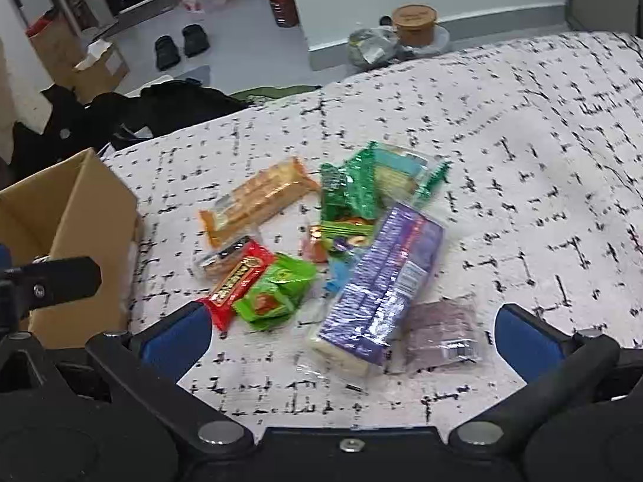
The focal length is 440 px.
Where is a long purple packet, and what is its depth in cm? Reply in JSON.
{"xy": [390, 275], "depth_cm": 26.3}
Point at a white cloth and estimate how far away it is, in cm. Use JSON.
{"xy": [591, 201], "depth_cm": 27.2}
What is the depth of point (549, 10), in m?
1.312
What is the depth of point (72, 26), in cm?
243.3
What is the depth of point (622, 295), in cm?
23.6
